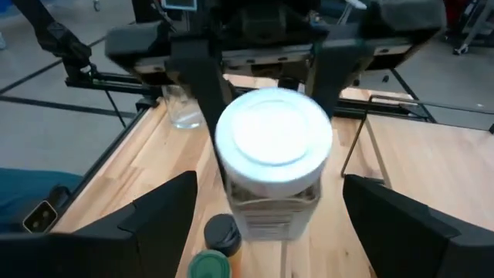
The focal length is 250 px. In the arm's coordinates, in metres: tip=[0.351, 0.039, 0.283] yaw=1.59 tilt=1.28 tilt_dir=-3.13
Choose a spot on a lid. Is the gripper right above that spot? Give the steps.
Lid: at (273, 135)
Spot straight below the gripper: (272, 183)
Gap right in the picture ≈ -0.002 m
Gap up in the picture ≈ 0.002 m
Picture right, in the arm's axes = (cos(yaw), sin(yaw)) = (cos(1.59), sin(1.59)) = (-0.019, 1.000)
Picture up, in the arm's axes = (-sin(yaw), cos(yaw)) = (-1.000, -0.019)
Move = gap right × picture right + gap up × picture up = -0.002 × (-0.019, 1.000) + 0.002 × (-1.000, -0.019) = (-0.002, -0.002) m
New position = tip + move = (0.351, 0.039) + (-0.002, -0.002) = (0.349, 0.037) m
Distance to move = √((-0.002)² + (-0.002)²) = 0.003 m
Lined up (within 0.02 m)? 0.003 < 0.02, so yes
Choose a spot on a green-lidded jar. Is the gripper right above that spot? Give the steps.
Green-lidded jar: at (210, 266)
Spot straight below the gripper: (272, 183)
Gap right in the picture ≈ -0.044 m
Gap up in the picture ≈ 0.053 m (measured parallel to the ground, though from here the point appears below the landing spot)
Picture right, in the arm's axes = (cos(yaw), sin(yaw)) = (cos(1.59), sin(1.59)) = (-0.019, 1.000)
Picture up, in the arm's axes = (-sin(yaw), cos(yaw)) = (-1.000, -0.019)
Move = gap right × picture right + gap up × picture up = -0.044 × (-0.019, 1.000) + 0.053 × (-1.000, -0.019) = (-0.052, -0.045) m
New position = tip + move = (0.351, 0.039) + (-0.052, -0.045) = (0.299, -0.006) m
Distance to move = √((-0.052)² + (-0.045)²) = 0.069 m
Lined up (within 0.02 m)? 0.069 ≥ 0.02, so no
